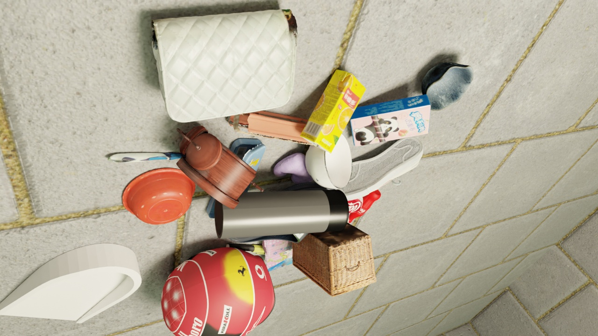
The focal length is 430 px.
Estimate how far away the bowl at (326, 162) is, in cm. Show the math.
Edge pixels: (341, 135), (341, 188)
Actual span across the line of sight ≈ 10.6 cm
Span in the image = 188 − 135 = 53 px
Depth = focal length × actual span / span in the image = 430 × 10.6 / 53 = 86.0 cm
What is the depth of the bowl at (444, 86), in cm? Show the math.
Edge pixels: (422, 80), (472, 80)
Actual span across the line of sight ≈ 10.0 cm
Span in the image = 472 − 422 = 50 px
Depth = focal length × actual span / span in the image = 430 × 10.0 / 50 = 86.0 cm
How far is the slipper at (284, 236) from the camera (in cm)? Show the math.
Edge pixels: (230, 240), (325, 189)
Actual span across the line of sight ≈ 22.9 cm
Span in the image = √((325 − 230)² + (240 − 189)²) = 108 px
Depth = focal length × actual span / span in the image = 430 × 22.9 / 108 = 91.2 cm
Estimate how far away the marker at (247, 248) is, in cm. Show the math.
Edge pixels: (226, 246), (263, 248)
Actual span across the line of sight ≈ 9.0 cm
Span in the image = √((263 − 226)² + (248 − 246)²) = 37 px
Depth = focal length × actual span / span in the image = 430 × 9.0 / 37 = 104.6 cm
